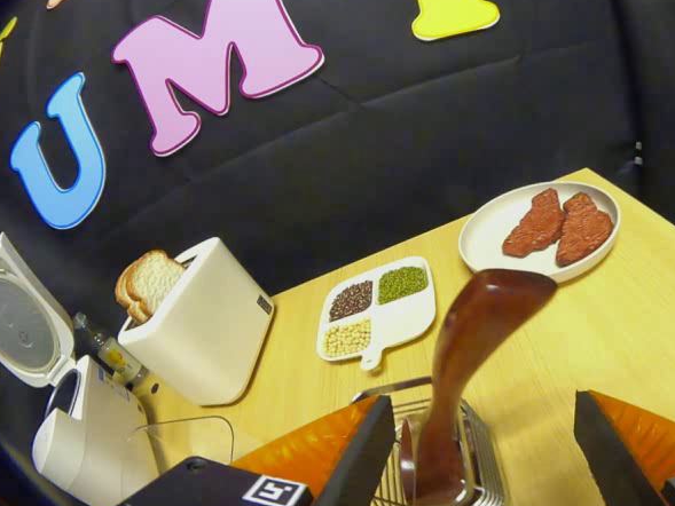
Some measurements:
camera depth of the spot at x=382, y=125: 23 in
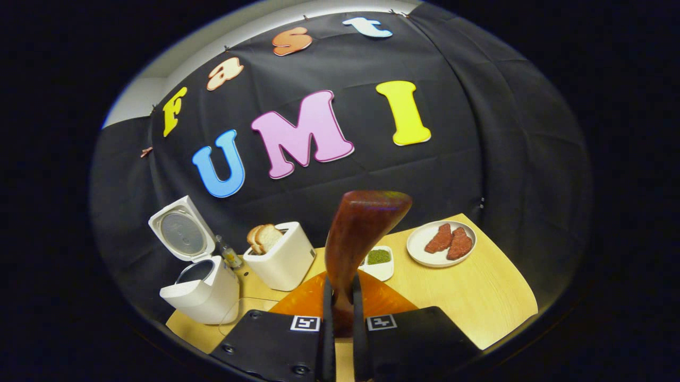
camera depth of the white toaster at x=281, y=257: 16 in
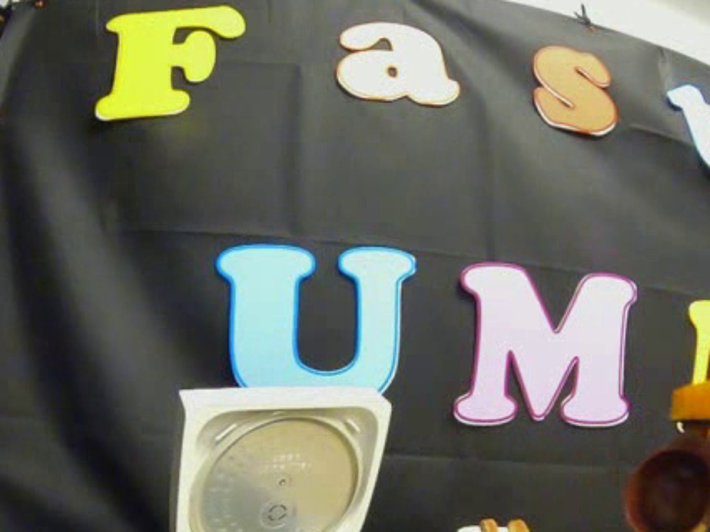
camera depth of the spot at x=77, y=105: 37 in
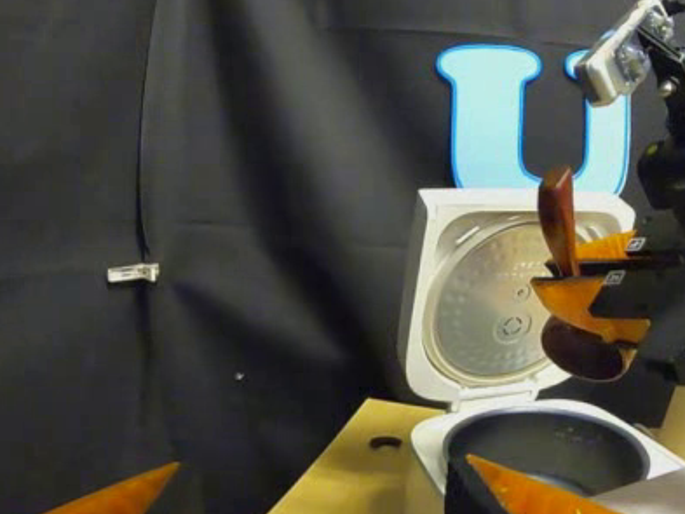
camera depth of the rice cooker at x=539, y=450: 22 in
